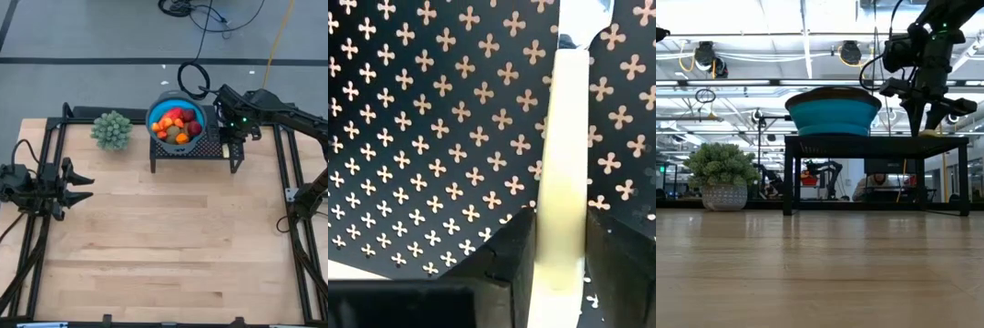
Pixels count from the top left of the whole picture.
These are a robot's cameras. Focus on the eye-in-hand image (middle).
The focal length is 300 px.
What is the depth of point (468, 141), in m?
0.11
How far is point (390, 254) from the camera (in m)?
0.14
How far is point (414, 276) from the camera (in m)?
0.14
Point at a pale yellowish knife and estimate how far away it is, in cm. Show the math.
Position in the image: (564, 120)
Endpoints: (543, 162), (587, 167)
Size in pixels = sqrt((587 - 543)^2 + (167 - 162)^2) = 44 px
Real size ≈ 1.4 cm
Depth = focal length * real size / size in pixels = 300 * 1.4 / 44 = 9.5 cm
